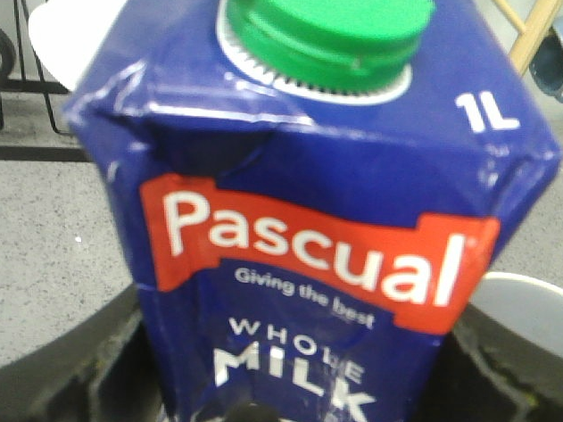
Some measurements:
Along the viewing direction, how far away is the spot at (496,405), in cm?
about 6.8 cm

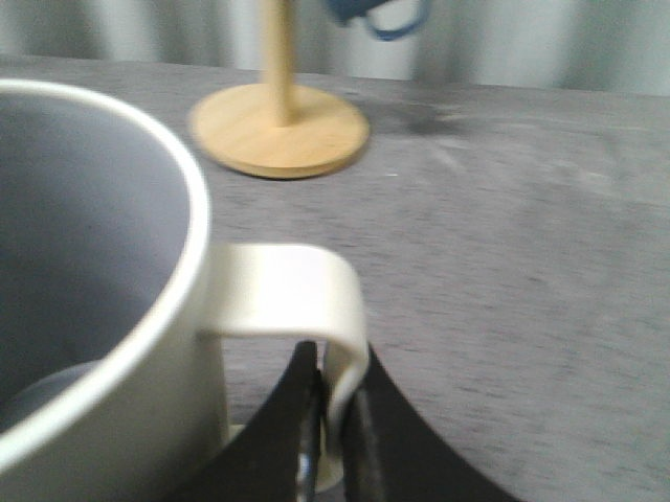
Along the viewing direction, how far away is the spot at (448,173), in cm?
about 36.5 cm

